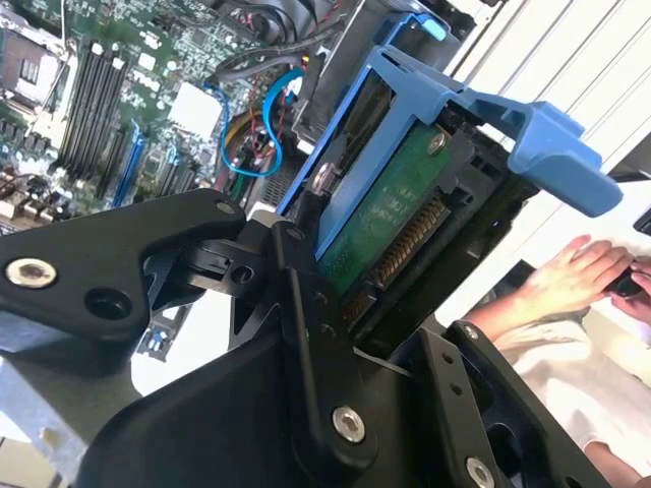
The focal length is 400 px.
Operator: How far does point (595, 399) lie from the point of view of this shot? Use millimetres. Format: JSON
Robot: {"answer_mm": 727}
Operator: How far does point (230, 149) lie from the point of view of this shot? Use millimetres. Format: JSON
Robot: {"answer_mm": 375}
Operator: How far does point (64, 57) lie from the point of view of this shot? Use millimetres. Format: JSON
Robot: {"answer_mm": 389}
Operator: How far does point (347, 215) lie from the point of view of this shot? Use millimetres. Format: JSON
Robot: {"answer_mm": 124}
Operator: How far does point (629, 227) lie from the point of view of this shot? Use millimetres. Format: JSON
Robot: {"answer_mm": 624}
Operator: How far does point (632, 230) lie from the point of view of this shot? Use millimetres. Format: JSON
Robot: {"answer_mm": 627}
